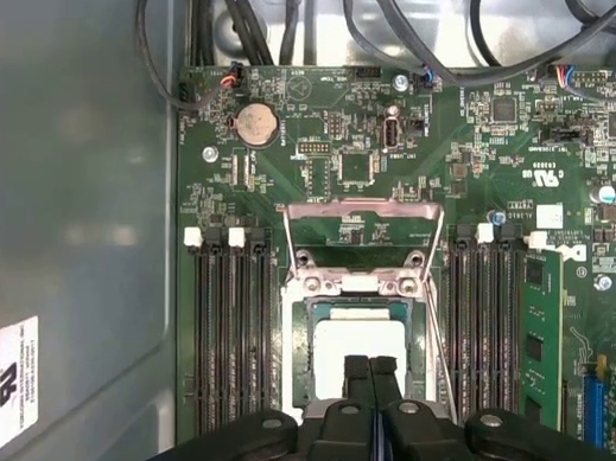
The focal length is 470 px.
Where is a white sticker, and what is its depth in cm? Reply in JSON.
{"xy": [16, 390], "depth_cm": 12.3}
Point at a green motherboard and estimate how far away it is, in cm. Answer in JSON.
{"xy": [510, 185], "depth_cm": 23.3}
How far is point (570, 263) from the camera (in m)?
0.232
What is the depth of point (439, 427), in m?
0.104
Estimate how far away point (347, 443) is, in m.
0.095
